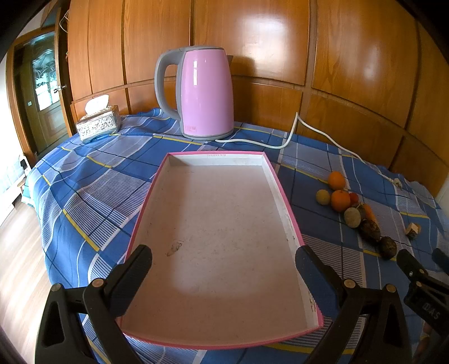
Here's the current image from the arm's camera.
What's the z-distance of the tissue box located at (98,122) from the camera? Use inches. 18.7 inches
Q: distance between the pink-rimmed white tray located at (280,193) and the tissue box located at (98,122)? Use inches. 25.6 inches
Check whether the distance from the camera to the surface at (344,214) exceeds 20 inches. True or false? False
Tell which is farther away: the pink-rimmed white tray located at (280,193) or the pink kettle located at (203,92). The pink kettle
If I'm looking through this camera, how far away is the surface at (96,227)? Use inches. 8.3 inches
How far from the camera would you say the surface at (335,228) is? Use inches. 9.0 inches
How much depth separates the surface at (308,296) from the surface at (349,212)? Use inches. 3.5 inches
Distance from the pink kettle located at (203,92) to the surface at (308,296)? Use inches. 16.4 inches
